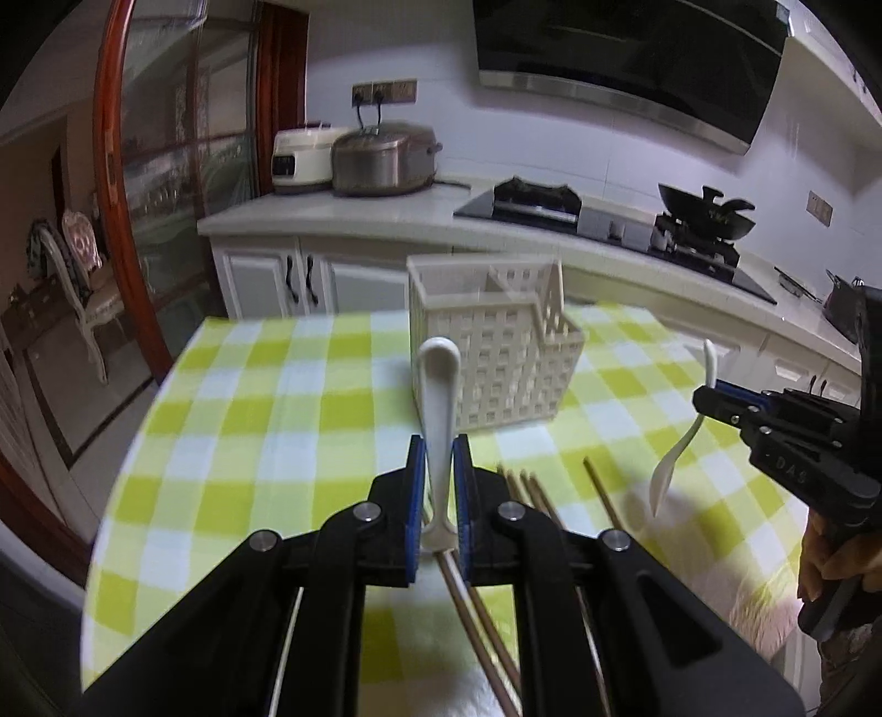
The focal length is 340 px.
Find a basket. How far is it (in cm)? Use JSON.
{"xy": [497, 307], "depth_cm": 24.0}
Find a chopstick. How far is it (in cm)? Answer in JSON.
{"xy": [586, 461], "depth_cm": 29.7}
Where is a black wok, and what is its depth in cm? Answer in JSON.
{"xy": [709, 217], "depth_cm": 56.4}
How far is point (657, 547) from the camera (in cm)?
22.0
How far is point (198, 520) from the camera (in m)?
0.219
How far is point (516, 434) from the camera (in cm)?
32.9
